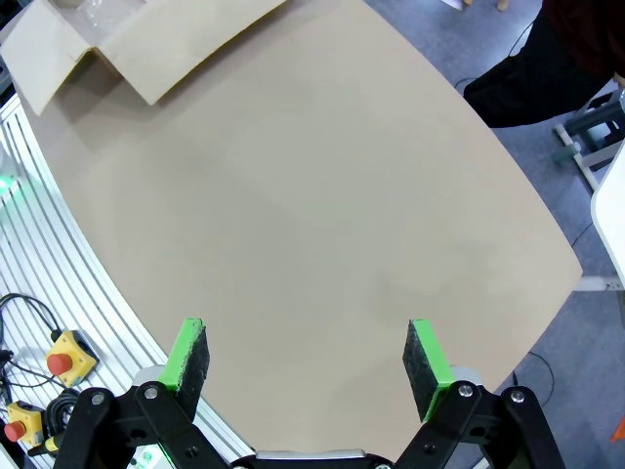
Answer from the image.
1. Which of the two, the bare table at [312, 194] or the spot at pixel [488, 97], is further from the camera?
The spot at pixel [488, 97] is further.
